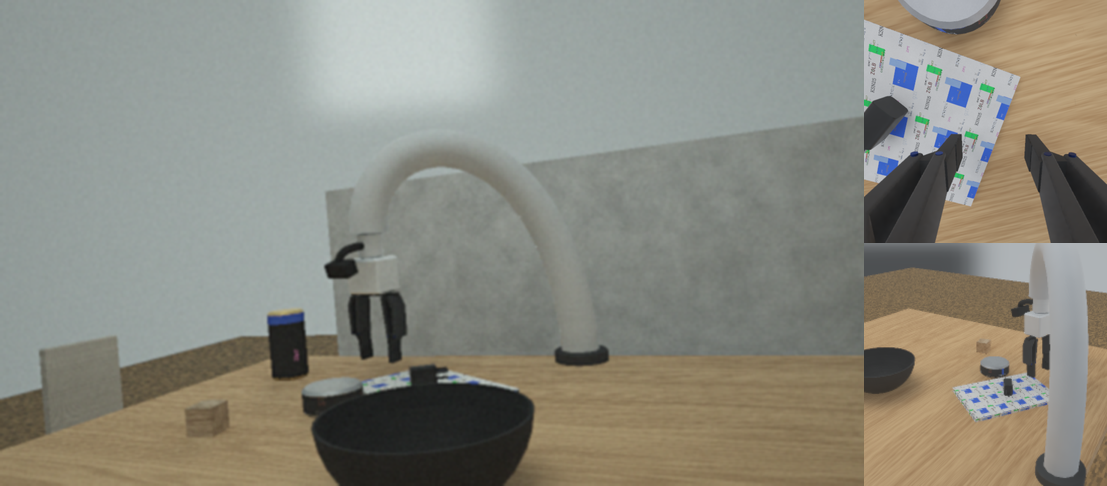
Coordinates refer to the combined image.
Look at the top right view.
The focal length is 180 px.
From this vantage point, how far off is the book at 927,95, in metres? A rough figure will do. 0.17 m
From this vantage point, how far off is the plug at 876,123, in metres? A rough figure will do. 0.15 m
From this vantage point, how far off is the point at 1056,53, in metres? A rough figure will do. 0.17 m
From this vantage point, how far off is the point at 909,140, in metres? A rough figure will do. 0.19 m
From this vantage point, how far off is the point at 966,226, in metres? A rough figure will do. 0.23 m
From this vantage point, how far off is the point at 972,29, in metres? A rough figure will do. 0.15 m
